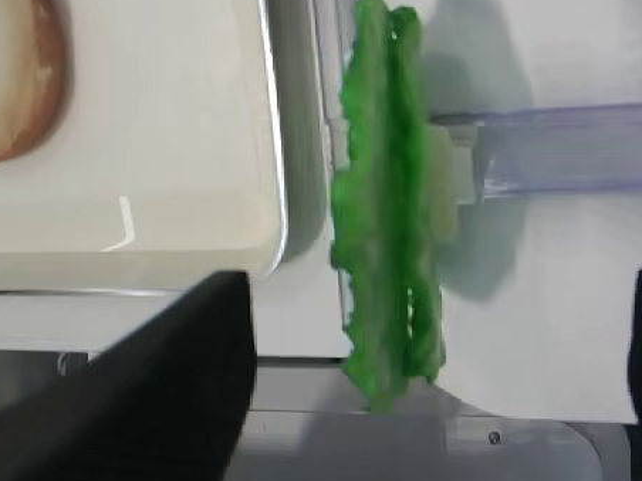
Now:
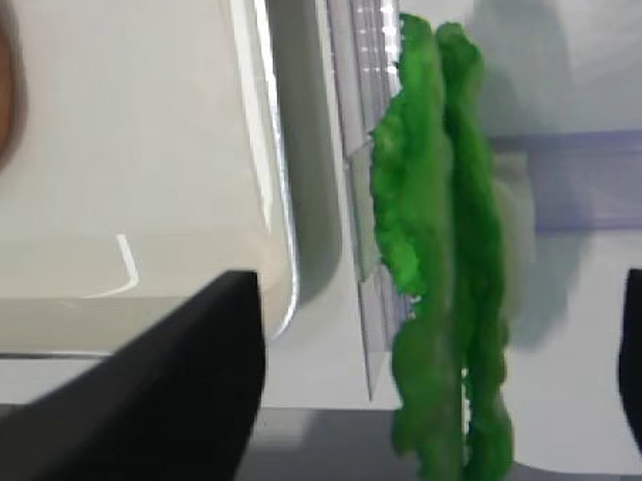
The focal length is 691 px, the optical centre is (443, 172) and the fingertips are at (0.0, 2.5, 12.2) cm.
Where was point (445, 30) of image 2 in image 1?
[399, 10]
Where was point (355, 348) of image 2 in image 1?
[337, 299]
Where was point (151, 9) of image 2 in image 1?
[175, 3]
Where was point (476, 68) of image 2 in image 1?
[414, 25]
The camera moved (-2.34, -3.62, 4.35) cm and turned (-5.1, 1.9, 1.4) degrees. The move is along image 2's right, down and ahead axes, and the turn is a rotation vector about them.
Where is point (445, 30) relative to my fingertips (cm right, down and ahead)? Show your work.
In image 1: (399, 10)
Lens distortion: small
Corrected for the turn = (399, 10) rotated by (5.1, -1.9, -1.4) degrees = (370, -56)
Disparity in y = -56 - 30 = -86 px
Pixels from centre = -56 - 172 = -228 px
Depth = (focal length * move down - pixels from centre * move ahead) / disparity = (691 * (-3.62) - (-228) * 4.35) / (-86) = (-2501.42 - (-991.8)) / (-86) = -1509.62 / (-86) = 17.6 cm
Right of the camera = (x - centre x) * depth / focal length = (445 - 443) * 17.6 / 691 = 0.1 cm
Down from the camera = (y - centre y) * depth / focal length = (30 - 172) * 17.6 / 691 = -3.6 cm
From the fingertips = (right, down, depth) - fingertips = (0.1, -3.6, 17.6) - (0.0, 2.5, 12.2) = (0.1, -6.1, 5.4) cm
Would the fingertips close on that exact spot? no
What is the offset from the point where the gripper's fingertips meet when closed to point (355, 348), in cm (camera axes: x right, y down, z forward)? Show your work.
In image 1: (337, 299)
Lens distortion: small
Corrected for the turn = (337, 299) rotated by (5.1, -1.9, -1.4) degrees = (317, 240)
Disparity in y = 240 - 348 = -108 px
Pixels from centre = 240 - 172 = 68 px
Depth = (focal length * move down - pixels from centre * move ahead) / disparity = (691 * (-3.62) - 68 * 4.35) / (-108) = (-2501.42 - 295.8) / (-108) = -2797.22 / (-108) = 25.9 cm
Right of the camera = (x - centre x) * depth / focal length = (355 - 443) * 25.9 / 691 = -3.3 cm
Down from the camera = (y - centre y) * depth / focal length = (348 - 172) * 25.9 / 691 = 6.6 cm
From the fingertips = (right, down, depth) - fingertips = (-3.3, 6.6, 25.9) - (0.0, 2.5, 12.2) = (-3.3, 4.1, 13.7) cm
Would the fingertips close on that exact spot? no
